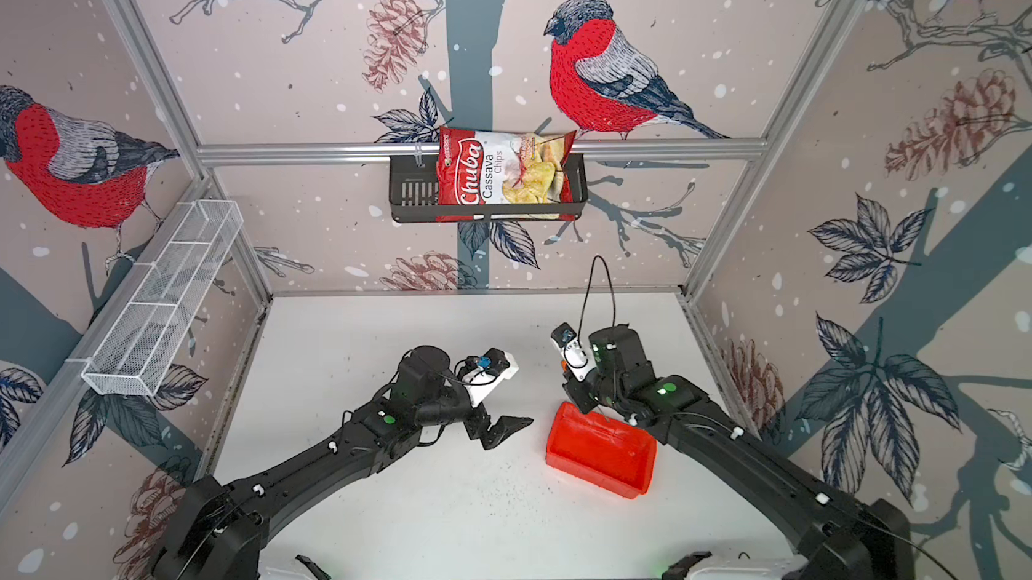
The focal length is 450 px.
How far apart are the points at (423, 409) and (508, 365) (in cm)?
13.8
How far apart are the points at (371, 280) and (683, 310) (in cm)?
86.2
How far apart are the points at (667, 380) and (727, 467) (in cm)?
13.1
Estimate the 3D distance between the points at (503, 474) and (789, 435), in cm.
59.3
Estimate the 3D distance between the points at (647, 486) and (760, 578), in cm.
30.9
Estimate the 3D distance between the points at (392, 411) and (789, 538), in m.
0.471
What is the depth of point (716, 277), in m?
1.178
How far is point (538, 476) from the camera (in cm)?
90.2
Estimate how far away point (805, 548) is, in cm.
43.4
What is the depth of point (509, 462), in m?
0.921
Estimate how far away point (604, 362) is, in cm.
63.7
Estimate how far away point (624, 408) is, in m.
0.597
